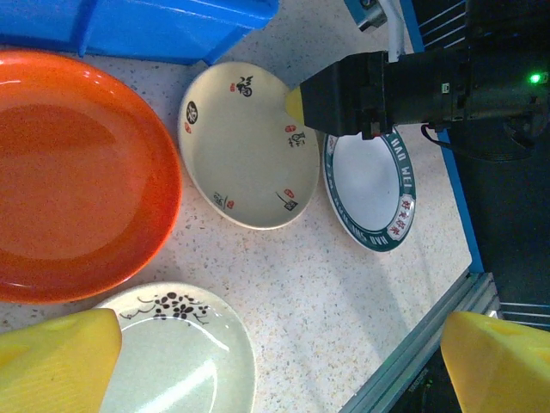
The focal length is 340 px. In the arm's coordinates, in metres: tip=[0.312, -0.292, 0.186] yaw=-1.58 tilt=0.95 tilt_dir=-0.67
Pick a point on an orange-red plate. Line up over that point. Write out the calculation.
Orange-red plate: at (76, 172)
Going straight down, the gripper lands at: (119, 302)
Error right in the image ≈ -0.032 m
Error up in the image ≈ 0.082 m
Image right, in the arm's axes = (cos(yaw), sin(yaw)) = (cos(-1.58), sin(-1.58)) = (-0.009, -1.000)
Image up, in the arm's axes = (-sin(yaw), cos(yaw)) = (1.000, -0.009)
Move = error right · image right + error up · image up = -0.032 · (-0.009, -1.000) + 0.082 · (1.000, -0.009) = (0.082, 0.031) m
Target = tip + move = (0.312, -0.292) + (0.082, 0.031) = (0.394, -0.261) m
Distance to move = √(0.082² + 0.031²) = 0.088 m
Lined up already (within 0.02 m)? 0.088 ≥ 0.02, so no
